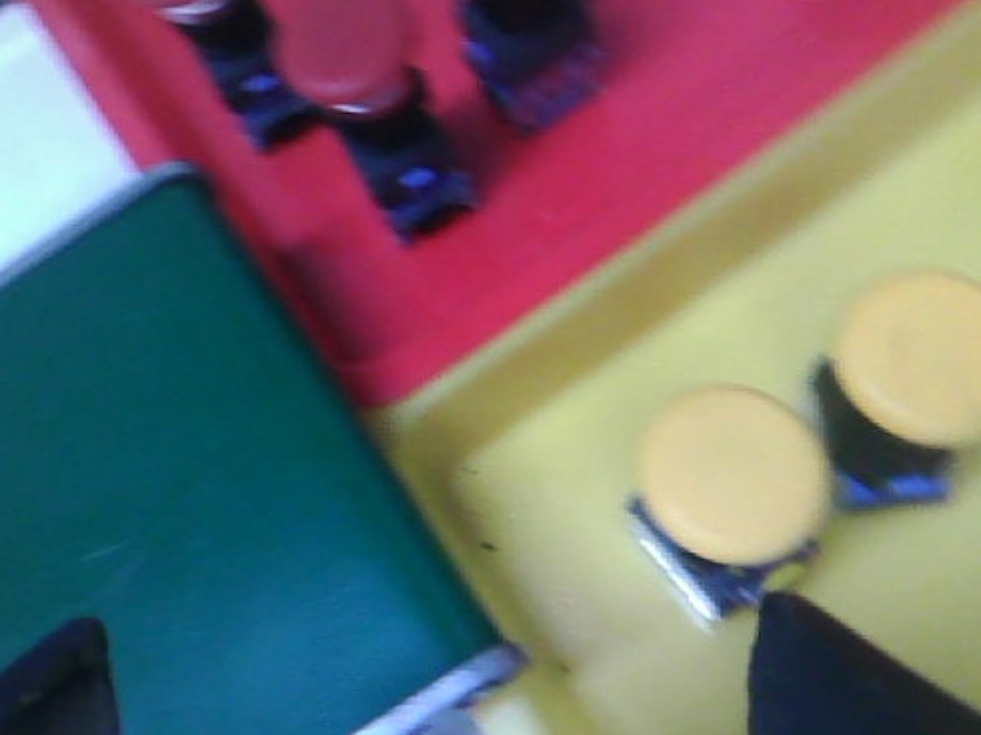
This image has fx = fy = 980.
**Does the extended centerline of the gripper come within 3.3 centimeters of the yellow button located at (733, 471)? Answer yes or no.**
no

